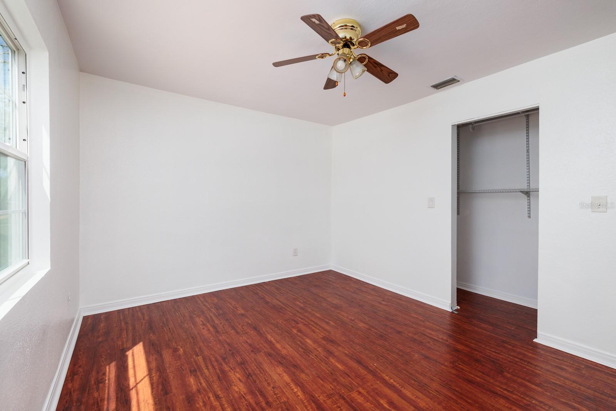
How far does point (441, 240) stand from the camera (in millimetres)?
3258

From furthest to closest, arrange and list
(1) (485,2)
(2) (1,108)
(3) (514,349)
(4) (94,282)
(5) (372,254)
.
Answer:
(5) (372,254) > (4) (94,282) > (3) (514,349) > (1) (485,2) > (2) (1,108)

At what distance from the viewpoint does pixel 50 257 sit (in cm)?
167

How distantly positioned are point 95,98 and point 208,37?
1.65m

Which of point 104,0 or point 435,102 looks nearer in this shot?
point 104,0

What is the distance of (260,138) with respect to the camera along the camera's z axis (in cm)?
408

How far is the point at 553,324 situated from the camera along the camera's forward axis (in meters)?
2.39

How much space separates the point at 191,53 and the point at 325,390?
2848mm

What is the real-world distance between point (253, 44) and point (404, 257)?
297cm

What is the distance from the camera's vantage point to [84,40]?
89.0 inches

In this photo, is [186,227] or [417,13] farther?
[186,227]

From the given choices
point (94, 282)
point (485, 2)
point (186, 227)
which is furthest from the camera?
point (186, 227)

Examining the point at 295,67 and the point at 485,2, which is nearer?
the point at 485,2

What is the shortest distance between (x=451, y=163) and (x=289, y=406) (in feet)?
9.34

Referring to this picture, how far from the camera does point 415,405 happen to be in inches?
67.2

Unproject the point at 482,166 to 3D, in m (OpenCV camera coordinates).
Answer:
(2.32, -0.52, 3.68)

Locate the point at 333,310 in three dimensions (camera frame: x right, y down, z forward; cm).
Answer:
(29, 118, 313)

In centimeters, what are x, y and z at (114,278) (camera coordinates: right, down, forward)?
(-212, 80, 305)

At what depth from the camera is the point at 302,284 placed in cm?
402

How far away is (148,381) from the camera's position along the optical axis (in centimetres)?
191

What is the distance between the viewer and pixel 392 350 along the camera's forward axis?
2.32m

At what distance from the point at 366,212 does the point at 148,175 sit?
2966 millimetres

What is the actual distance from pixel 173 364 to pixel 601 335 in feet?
10.8
